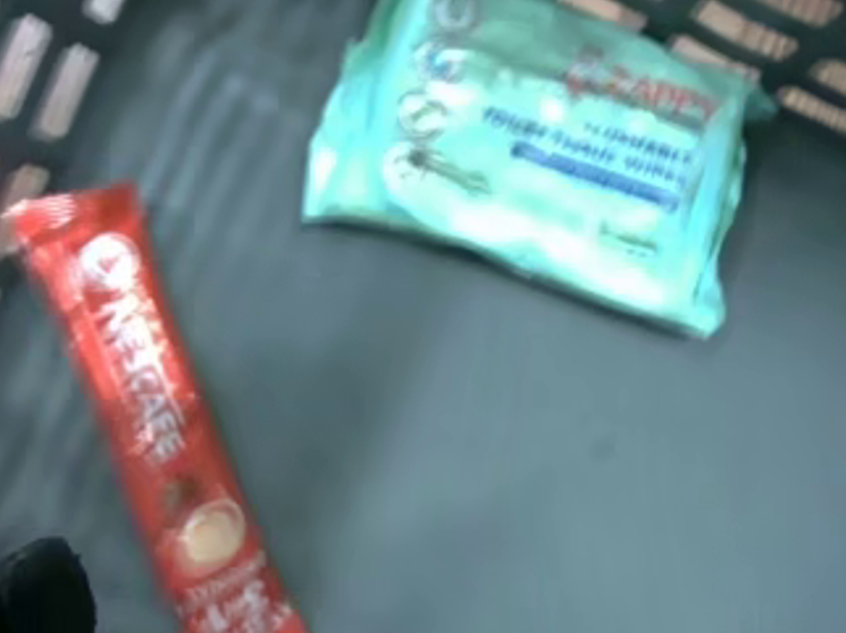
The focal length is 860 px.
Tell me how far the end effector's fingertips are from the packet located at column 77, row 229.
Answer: 7.8 inches.
